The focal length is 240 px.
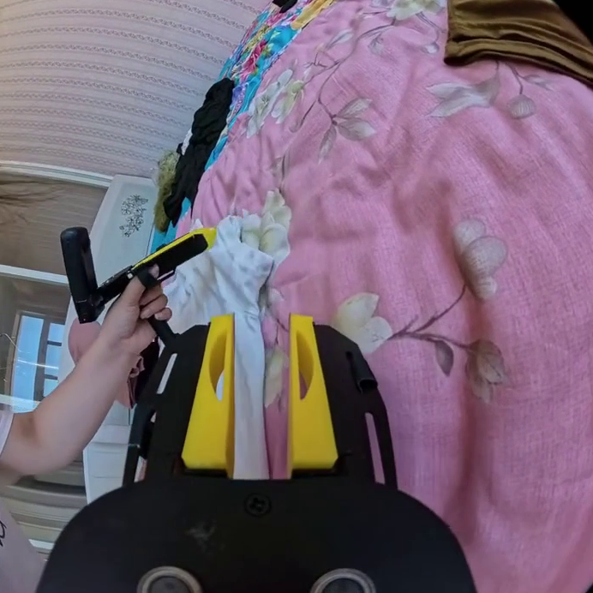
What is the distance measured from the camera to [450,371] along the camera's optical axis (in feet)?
0.356

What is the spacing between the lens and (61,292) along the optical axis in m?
1.241

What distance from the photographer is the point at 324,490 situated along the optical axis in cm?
4.4

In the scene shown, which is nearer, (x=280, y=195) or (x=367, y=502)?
(x=367, y=502)

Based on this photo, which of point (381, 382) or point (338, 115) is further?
point (338, 115)

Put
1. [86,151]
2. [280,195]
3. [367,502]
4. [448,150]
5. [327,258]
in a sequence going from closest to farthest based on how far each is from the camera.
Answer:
[367,502] < [448,150] < [327,258] < [280,195] < [86,151]

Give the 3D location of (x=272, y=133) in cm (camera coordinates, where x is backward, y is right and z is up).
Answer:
(-30.8, -2.6, 23.9)

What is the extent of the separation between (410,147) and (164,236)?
1.534 m

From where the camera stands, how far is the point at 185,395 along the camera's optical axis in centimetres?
7.0

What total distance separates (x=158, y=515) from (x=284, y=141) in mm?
361

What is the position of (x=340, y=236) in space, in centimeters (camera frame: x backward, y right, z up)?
(-19.1, 3.6, 4.8)

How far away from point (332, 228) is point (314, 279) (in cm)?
4.6

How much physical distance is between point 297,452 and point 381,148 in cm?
20.7

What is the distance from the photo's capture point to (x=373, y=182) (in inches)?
6.92

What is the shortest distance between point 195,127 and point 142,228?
49.62 inches

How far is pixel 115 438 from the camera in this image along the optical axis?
105.8 cm

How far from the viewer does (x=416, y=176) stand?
0.475ft

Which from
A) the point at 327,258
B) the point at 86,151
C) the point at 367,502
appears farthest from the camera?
the point at 86,151

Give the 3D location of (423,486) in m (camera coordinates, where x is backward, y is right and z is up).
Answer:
(-0.097, 0.075, -0.100)

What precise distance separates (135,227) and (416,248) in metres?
2.092

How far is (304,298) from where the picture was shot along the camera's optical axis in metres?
0.212

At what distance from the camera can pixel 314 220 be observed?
0.221 metres

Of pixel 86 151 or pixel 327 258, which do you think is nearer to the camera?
pixel 327 258
